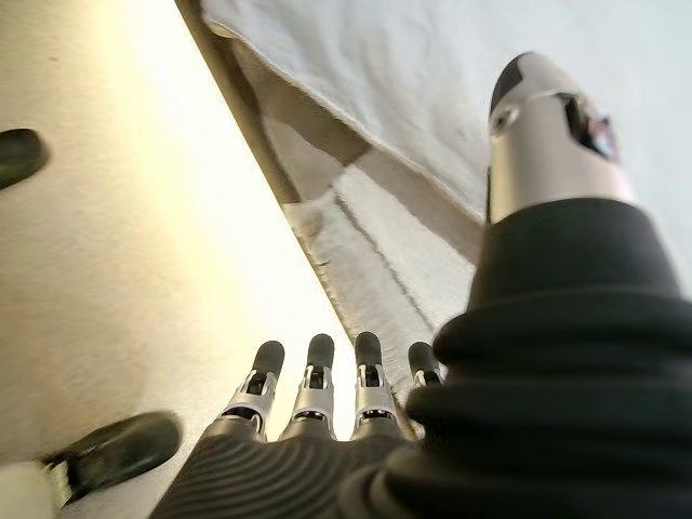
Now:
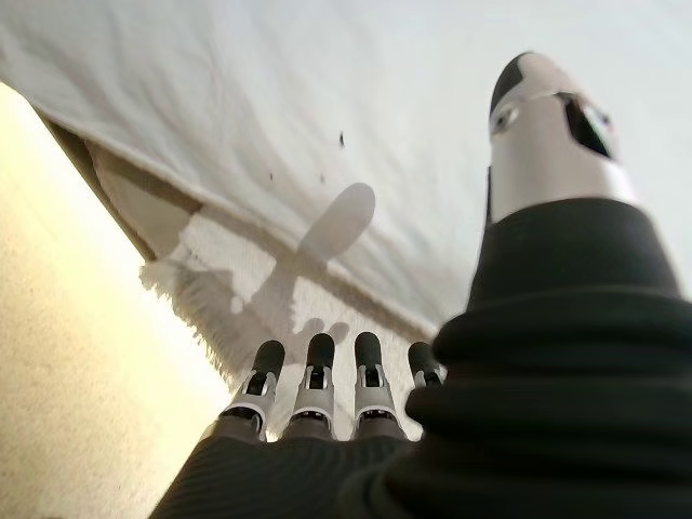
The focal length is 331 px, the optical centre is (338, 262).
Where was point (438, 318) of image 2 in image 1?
hidden
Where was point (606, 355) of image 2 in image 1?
on the gripper
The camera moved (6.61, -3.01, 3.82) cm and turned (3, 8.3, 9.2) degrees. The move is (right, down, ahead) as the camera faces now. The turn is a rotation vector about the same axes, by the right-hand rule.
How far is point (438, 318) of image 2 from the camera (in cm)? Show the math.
Match in image 1: hidden, so can't triangulate
Depth by eye ~ 18.4 cm
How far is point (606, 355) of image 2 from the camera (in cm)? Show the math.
Match in image 1: it moves with the camera, so can't triangulate
Depth by eye ~ 4.4 cm
